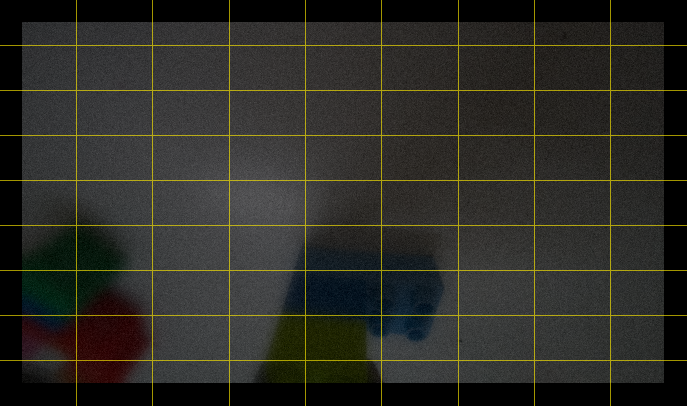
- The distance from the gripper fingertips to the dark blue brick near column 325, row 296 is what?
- Looks like 3.0 cm.
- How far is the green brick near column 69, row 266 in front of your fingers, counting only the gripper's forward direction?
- 4.0 cm in the pointing direction.
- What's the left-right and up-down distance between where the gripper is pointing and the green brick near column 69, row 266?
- I'd say 12.2 cm left and 2.2 cm up.
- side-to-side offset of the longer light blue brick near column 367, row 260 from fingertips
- 2.3 cm right, more or less.
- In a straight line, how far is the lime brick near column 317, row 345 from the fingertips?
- approx 2.4 cm
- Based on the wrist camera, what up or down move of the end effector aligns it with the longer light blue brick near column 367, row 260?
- I'd say 2.9 cm up.
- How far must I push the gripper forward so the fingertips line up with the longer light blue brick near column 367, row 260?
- 3.5 cm in the pointing direction.
